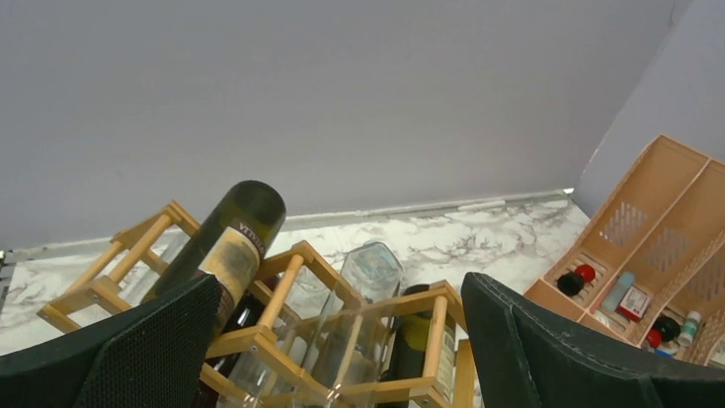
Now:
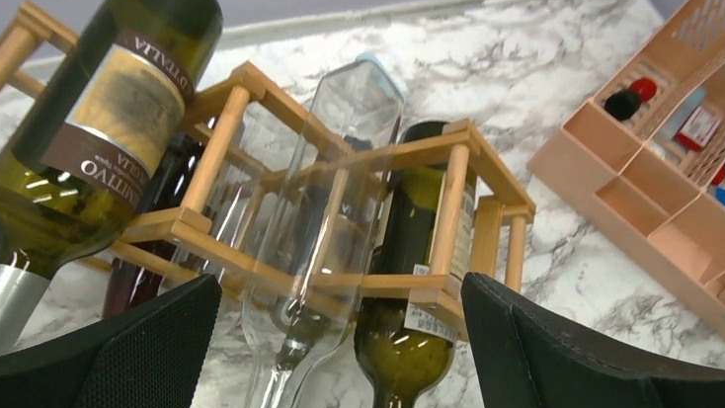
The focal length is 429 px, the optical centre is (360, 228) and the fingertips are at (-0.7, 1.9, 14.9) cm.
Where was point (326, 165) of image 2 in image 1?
[350, 311]
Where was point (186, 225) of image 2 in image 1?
[263, 337]
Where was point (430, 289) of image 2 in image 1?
[423, 386]
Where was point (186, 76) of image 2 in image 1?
[263, 247]
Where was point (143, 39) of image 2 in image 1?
[245, 224]
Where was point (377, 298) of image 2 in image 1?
[385, 406]
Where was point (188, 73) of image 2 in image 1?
[264, 245]
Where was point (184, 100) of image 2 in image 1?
[260, 261]
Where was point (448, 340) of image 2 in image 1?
out of view
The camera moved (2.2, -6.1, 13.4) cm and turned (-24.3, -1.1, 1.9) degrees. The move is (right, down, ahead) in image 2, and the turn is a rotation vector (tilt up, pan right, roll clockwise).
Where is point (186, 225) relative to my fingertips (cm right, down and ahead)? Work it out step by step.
Same point in image 1: (263, 337)
Lens distortion: small
Corrected for the turn = (263, 337) rotated by (24.3, 1.1, -1.9) degrees = (274, 155)
Shift in x = 274 − 186 = 88 px
Pixels from centre = 274 − 360 = -86 px
Depth = (focal length × move right − pixels from centre × move ahead) / shift = (429 × 2.2 − (-86) × 13.4) / 88 = (943.8 − (-1152.4)) / 88 = 2096.2 / 88 = 23.8 cm
Right of the camera ≈ -9.8 cm
Down from the camera ≈ -0.1 cm
Offset = (right, down, depth) − fingertips = (-9.8, -0.1, 23.8) − (-0.7, 1.9, 14.9) = (-9.1, -2.0, 8.9) cm
Is that point where the fingertips would close? no
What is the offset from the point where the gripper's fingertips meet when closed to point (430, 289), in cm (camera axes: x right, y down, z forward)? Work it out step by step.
Same point in image 1: (423, 386)
Lens distortion: small
Corrected for the turn = (423, 386) rotated by (24.3, 1.1, -1.9) degrees = (430, 195)
Shift in y = 195 − 289 = -94 px
Pixels from centre = 195 − 228 = -33 px
Depth = (focal length × move down − pixels from centre × move ahead) / shift = (429 × (-6.1) − (-33) × 13.4) / (-94) = (-2616.9 − (-442.2)) / (-94) = -2174.7 / (-94) = 23.1 cm
Right of the camera = (x − centre x) × depth / focal length = (430 − 360) × 23.1 / 429 = 3.8 cm
Down from the camera = (y − centre y) × depth / focal length = (289 − 228) × 23.1 / 429 = 3.3 cm
Offset = (right, down, depth) − fingertips = (3.8, 3.3, 23.1) − (-0.7, 1.9, 14.9) = (4.5, 1.4, 8.2) cm
Is that point where the fingertips would close? no
